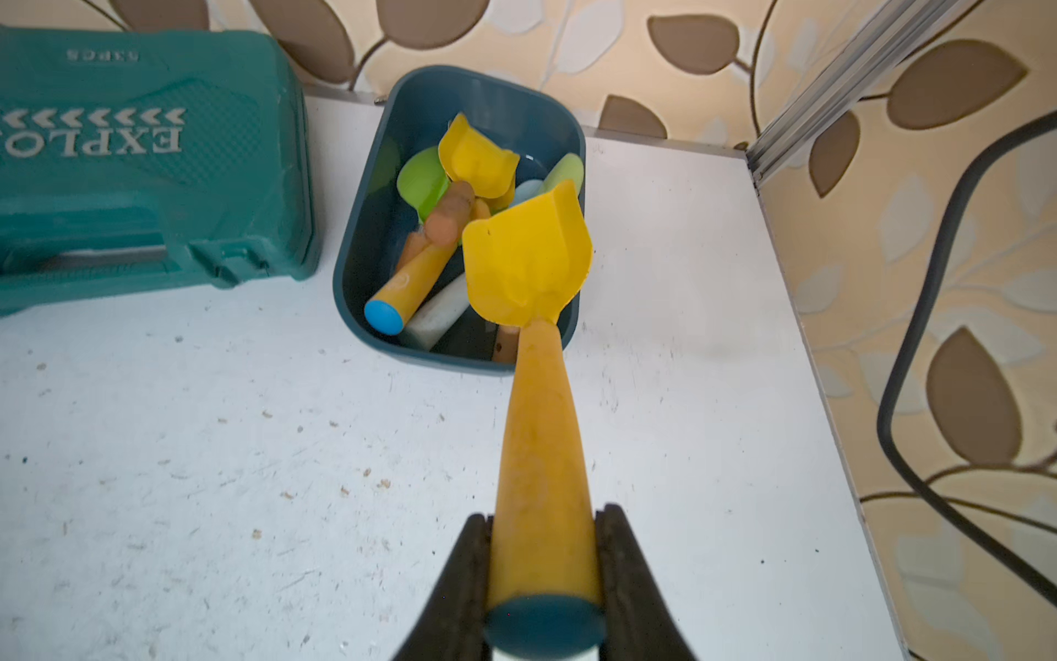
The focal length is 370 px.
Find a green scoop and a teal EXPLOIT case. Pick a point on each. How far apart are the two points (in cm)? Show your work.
Green scoop: pixel (420, 182), depth ≈ 31.9 cm
Teal EXPLOIT case: pixel (143, 171), depth ≈ 24.0 cm
Offset in the image plane ≈ 15.7 cm
Depth offset = 31.9 - 24.0 = 7.9 cm
Distance = sqrt(offset in the image plane^2 + depth offset^2) = sqrt(15.7^2 + 7.9^2) = 17.6 cm
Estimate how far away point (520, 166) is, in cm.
36.9
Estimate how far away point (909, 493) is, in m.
0.353
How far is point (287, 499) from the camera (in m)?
0.248
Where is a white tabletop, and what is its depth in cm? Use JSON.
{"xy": [228, 486], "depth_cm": 24.2}
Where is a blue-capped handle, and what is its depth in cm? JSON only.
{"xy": [409, 281], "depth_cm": 25.8}
